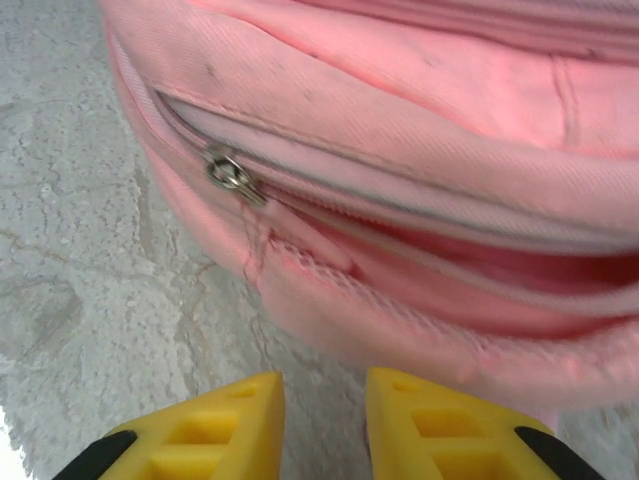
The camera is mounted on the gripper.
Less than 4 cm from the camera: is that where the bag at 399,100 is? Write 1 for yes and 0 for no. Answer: 0
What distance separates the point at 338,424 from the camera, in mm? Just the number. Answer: 135
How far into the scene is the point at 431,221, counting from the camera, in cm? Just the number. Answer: 7.9
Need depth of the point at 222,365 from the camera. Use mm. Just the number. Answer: 138
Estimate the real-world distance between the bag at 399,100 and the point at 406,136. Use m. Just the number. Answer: 0.007
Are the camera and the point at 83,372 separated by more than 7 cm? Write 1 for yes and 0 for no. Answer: 1
